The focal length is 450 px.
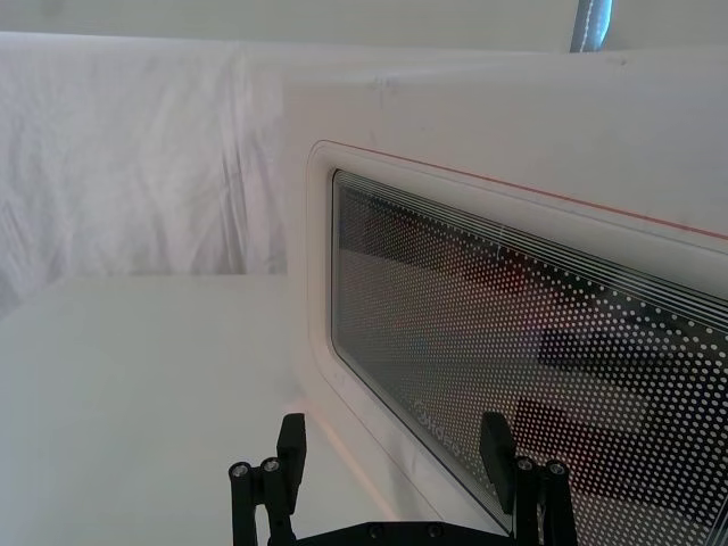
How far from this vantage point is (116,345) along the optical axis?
0.449 metres

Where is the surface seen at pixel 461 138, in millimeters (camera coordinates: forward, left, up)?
(173, -36, 52)

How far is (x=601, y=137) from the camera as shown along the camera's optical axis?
12.7cm

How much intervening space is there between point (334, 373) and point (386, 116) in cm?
17.7

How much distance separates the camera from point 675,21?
2.833 feet

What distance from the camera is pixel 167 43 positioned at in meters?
0.587

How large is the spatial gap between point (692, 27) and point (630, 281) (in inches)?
40.24

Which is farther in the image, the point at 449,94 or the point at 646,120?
the point at 449,94

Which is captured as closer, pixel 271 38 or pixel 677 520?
pixel 677 520

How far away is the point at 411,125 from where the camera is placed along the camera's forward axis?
0.642ft

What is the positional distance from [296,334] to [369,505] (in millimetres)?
133

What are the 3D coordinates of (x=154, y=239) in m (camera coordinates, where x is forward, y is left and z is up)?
(0.662, 0.314, 0.052)

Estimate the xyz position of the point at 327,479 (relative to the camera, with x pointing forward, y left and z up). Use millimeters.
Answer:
(298, 27, -136)

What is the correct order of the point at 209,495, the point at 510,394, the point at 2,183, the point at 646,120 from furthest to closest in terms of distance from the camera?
the point at 2,183 > the point at 209,495 > the point at 510,394 > the point at 646,120

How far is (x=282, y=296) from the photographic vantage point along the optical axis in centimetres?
56.6

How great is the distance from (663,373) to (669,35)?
100.7 centimetres

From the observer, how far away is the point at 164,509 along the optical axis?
0.274 metres

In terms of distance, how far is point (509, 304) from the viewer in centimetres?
18.2

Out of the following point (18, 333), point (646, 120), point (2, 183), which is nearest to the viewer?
point (646, 120)

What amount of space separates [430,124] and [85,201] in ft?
2.046

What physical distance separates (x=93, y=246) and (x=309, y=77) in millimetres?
542

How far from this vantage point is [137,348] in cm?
44.4
